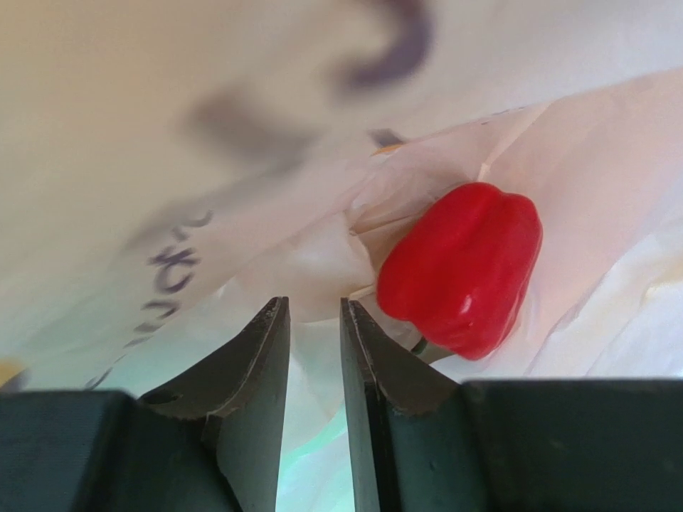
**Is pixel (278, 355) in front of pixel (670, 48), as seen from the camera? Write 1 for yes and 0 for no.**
1

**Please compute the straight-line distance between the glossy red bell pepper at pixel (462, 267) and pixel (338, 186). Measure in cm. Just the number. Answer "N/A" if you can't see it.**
7.7

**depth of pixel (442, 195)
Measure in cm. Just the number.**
26.5

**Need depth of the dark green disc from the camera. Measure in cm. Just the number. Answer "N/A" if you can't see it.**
N/A

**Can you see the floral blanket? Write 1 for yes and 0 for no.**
0

